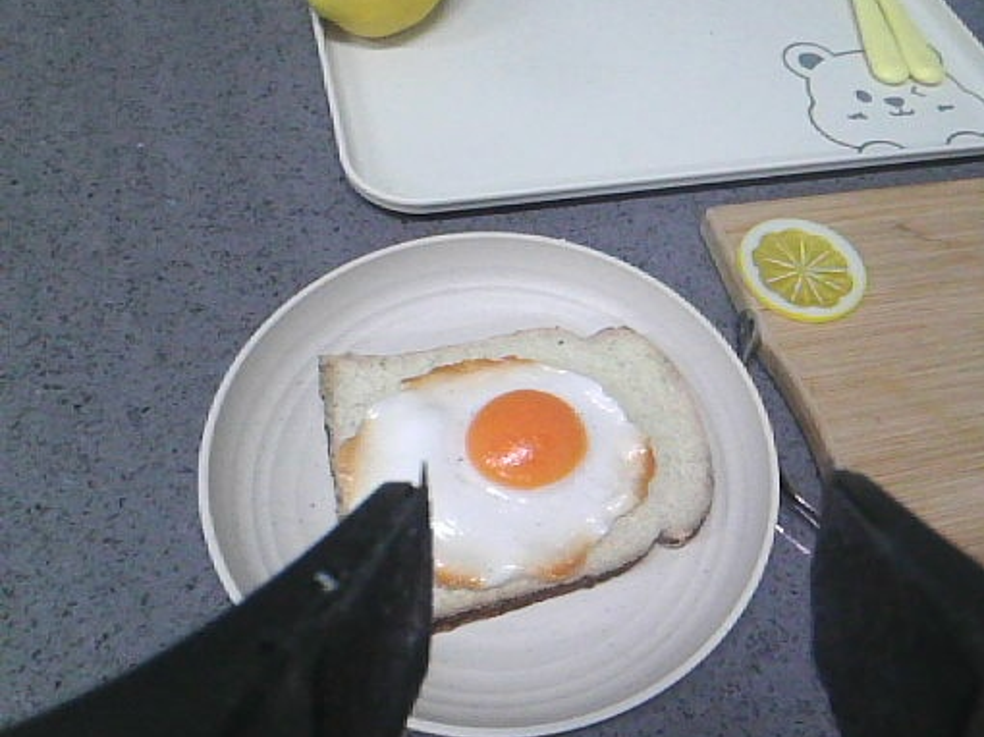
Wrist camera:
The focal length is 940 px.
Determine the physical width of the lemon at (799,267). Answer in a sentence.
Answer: To fit around the lemon at (799,267), the fingers should spread 59 mm.
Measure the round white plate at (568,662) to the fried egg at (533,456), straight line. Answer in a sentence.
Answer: The Euclidean distance from the round white plate at (568,662) to the fried egg at (533,456) measures 68 mm.
